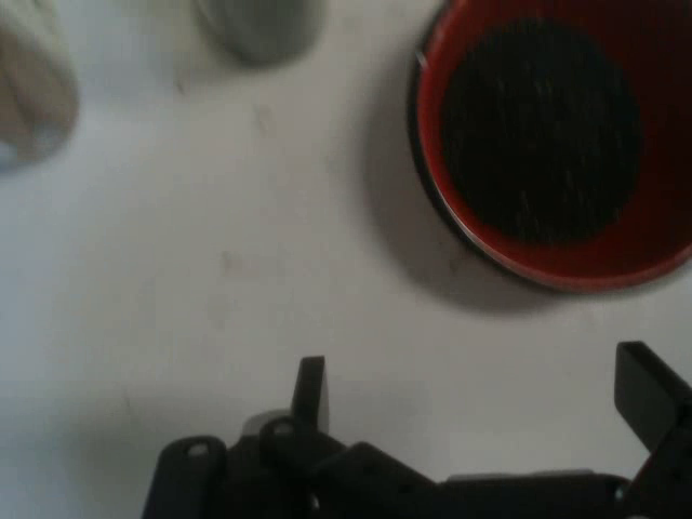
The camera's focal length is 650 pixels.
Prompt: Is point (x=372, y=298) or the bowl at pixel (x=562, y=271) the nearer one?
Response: bowl at pixel (x=562, y=271)

